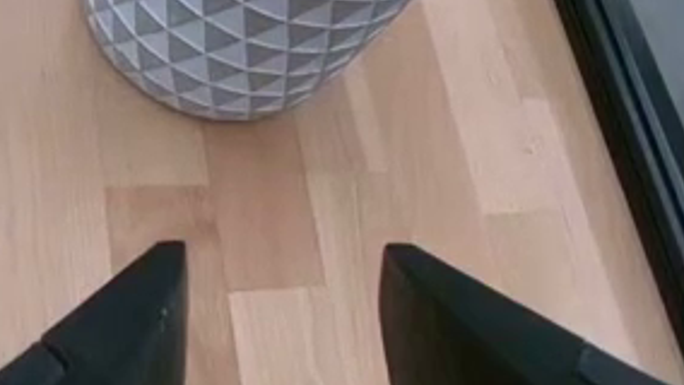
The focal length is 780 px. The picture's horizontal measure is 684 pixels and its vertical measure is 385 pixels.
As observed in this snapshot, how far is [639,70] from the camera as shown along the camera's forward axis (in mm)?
475

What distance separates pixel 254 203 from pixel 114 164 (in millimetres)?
64

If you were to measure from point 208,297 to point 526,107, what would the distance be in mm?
224

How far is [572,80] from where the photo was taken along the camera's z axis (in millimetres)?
474

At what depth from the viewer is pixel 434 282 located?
0.094 m

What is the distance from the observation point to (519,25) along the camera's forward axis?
1.545 ft

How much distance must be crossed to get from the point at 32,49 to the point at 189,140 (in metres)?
0.078

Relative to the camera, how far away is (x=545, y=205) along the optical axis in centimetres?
42.4

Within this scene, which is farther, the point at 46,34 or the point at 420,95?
the point at 420,95

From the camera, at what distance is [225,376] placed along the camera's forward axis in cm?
29.5

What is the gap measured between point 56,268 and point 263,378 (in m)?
0.090

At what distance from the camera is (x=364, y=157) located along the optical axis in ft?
1.245

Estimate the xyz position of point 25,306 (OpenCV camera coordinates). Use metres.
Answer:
(-0.113, 0.041, 0.268)

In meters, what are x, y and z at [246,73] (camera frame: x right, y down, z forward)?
(-0.038, -0.047, 0.302)

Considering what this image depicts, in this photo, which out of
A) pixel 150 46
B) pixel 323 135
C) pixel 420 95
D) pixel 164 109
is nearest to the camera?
pixel 150 46

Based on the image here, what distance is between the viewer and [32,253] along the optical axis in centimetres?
27.8

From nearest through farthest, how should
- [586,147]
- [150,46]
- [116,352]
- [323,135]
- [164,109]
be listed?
[116,352] < [150,46] < [164,109] < [323,135] < [586,147]

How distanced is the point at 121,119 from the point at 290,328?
0.369 ft

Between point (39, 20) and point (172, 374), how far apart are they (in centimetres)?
27.7

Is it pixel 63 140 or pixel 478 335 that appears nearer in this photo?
pixel 478 335

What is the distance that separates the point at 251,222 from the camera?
0.335 metres

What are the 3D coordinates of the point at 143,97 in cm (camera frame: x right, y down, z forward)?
(-8.8, -4.2, 33.3)

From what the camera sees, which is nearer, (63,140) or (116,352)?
(116,352)
